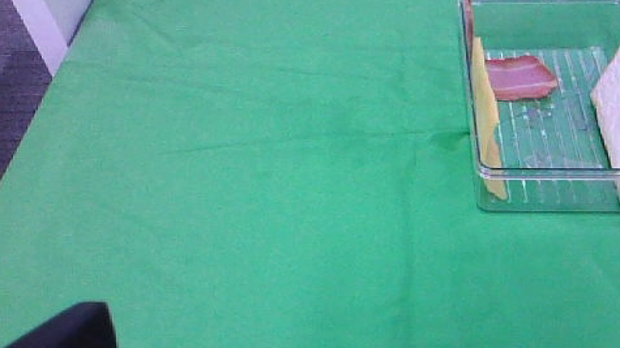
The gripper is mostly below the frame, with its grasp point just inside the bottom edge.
How close are the fingertips to the bacon at [518, 77], distance-wise? Roughly is fine. Say it as you would aloud.
four hundred twenty-eight millimetres

